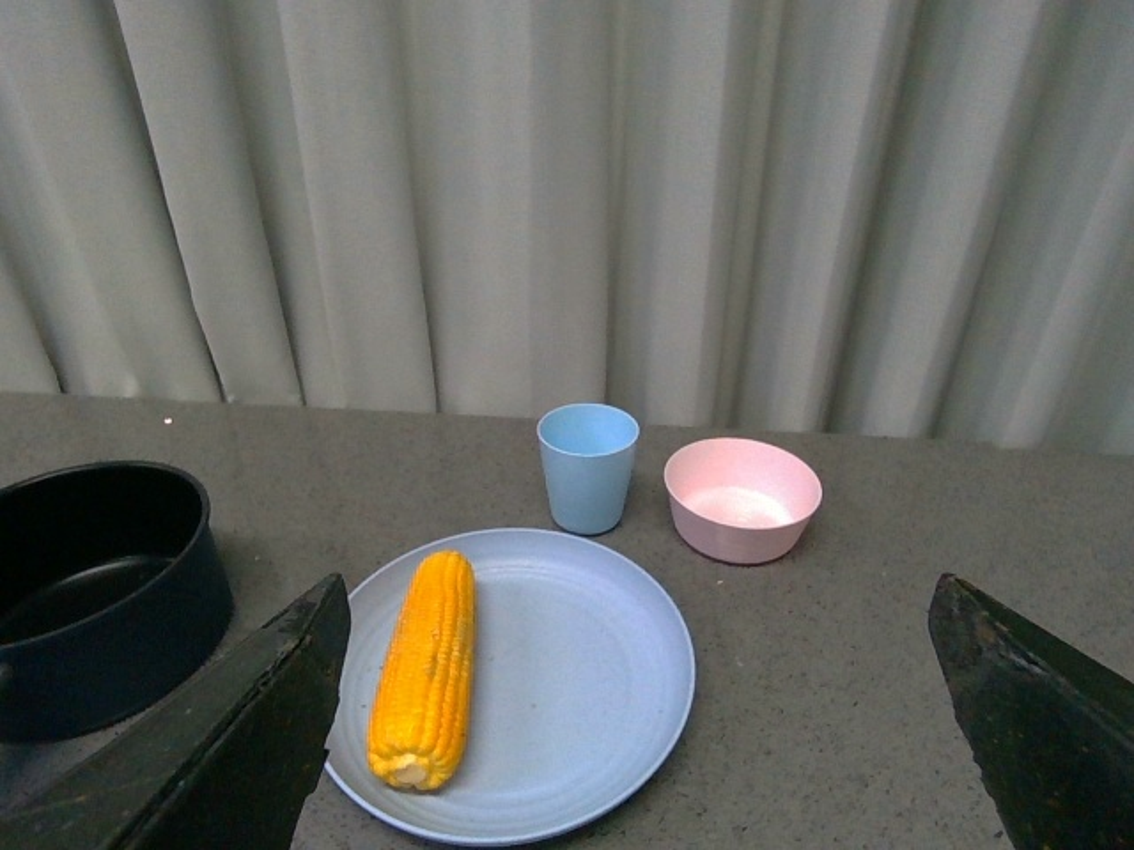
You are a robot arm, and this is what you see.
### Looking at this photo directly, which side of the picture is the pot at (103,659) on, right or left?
left

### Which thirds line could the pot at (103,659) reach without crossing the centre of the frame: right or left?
left

